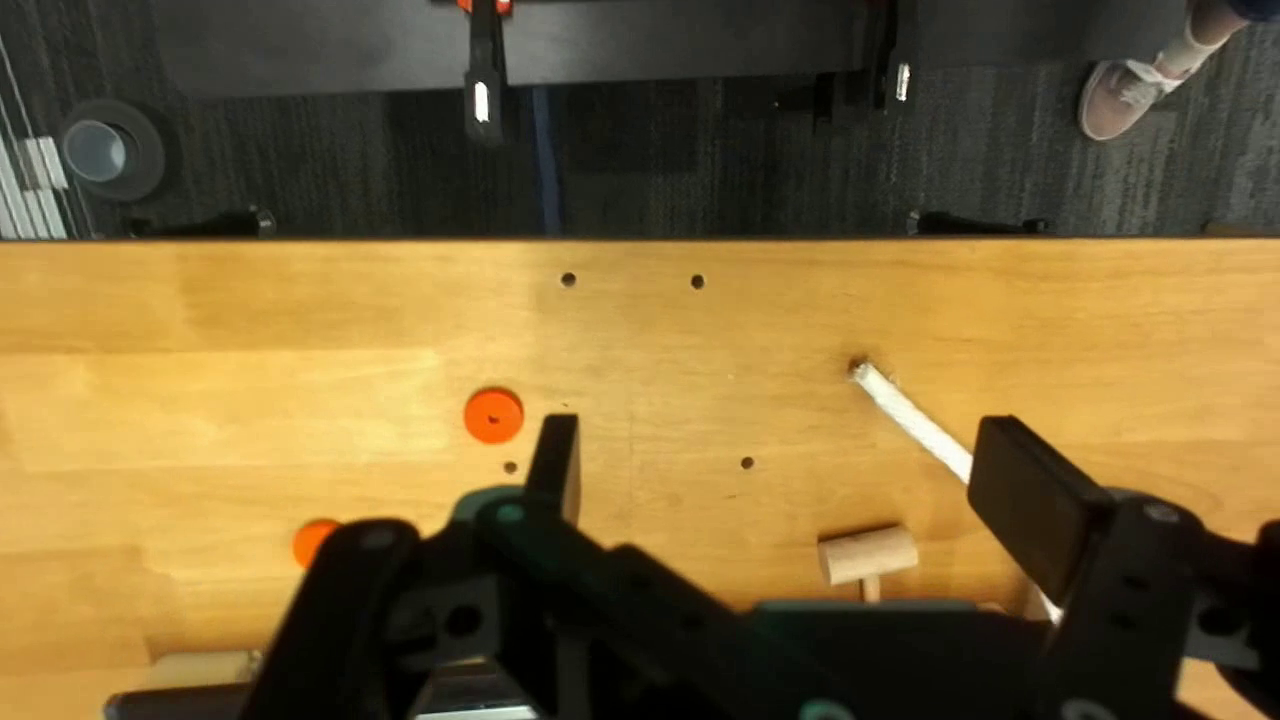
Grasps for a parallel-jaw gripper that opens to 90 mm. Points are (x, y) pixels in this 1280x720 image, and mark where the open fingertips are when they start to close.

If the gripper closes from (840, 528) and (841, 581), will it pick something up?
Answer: Yes

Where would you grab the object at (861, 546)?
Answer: [[806, 569], [924, 543]]

